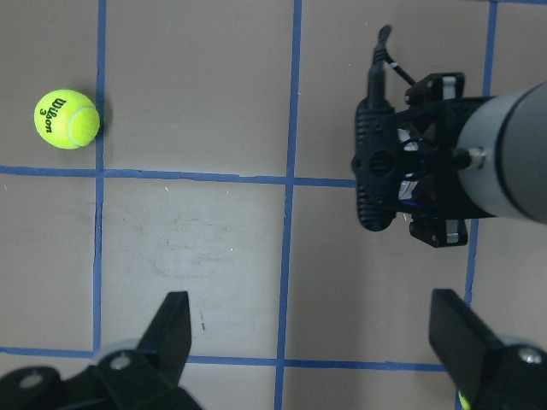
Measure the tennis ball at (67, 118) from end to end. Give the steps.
True size ≈ 6.6 cm
Endpoints: (67, 90), (67, 149)
Size in the image = 149 - 90 = 59 px
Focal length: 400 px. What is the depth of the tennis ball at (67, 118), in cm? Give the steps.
Distance = focal length · true size / size in the image = 400 · 6.6 / 59 = 44.7 cm
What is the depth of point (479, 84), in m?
0.498
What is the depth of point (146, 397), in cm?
8.0
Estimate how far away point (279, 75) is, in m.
0.494
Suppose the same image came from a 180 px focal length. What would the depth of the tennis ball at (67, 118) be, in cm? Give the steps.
Distance = focal length · true size / size in the image = 180 · 6.6 / 59 = 20.1 cm
